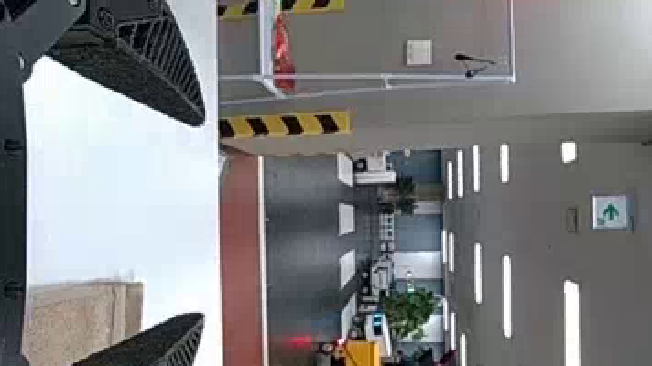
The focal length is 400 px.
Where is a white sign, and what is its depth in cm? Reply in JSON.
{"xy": [623, 213], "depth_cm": 275.2}
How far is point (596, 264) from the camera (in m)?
3.352
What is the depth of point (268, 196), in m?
3.235
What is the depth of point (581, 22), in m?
1.892
